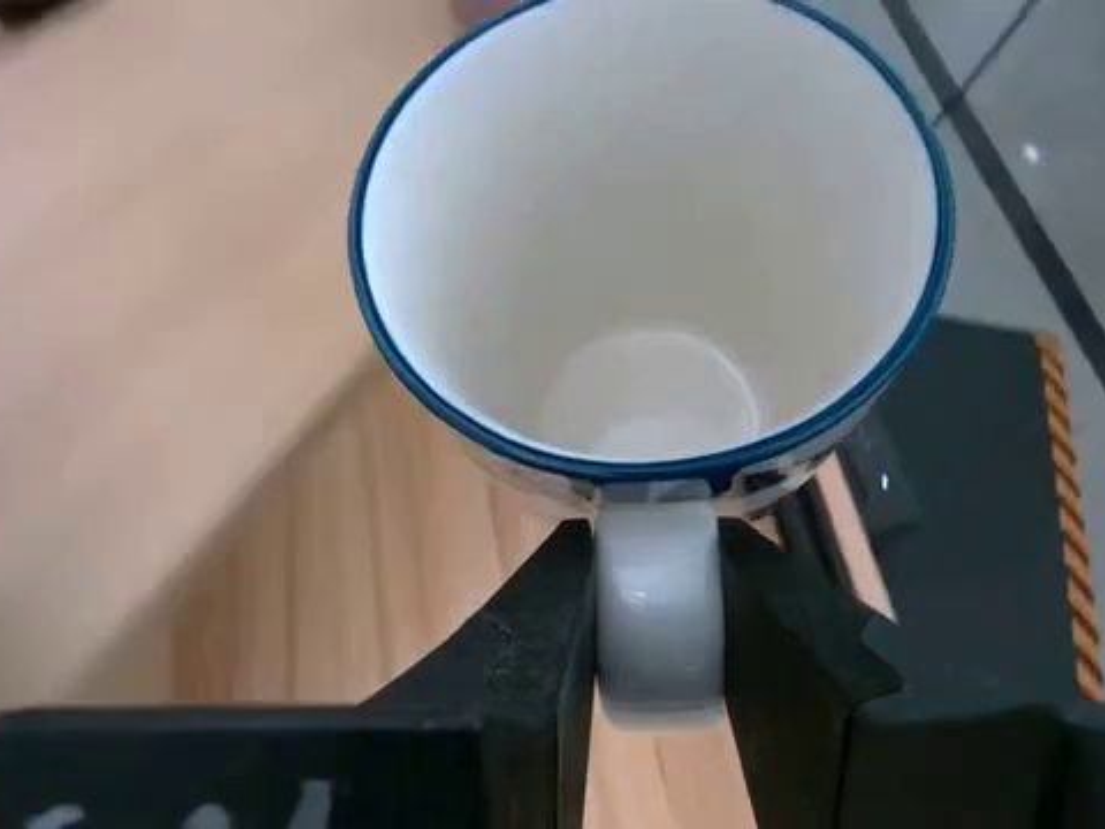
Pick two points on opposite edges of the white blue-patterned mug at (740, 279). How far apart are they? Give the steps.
True size ≈ 7.8 cm
Edges: (476, 447), (939, 153)
Apparent size = √((939 − 476)² + (447 − 153)²) = 548 px
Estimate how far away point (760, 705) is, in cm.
8.4
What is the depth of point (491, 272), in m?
0.140
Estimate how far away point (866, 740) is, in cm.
5.9
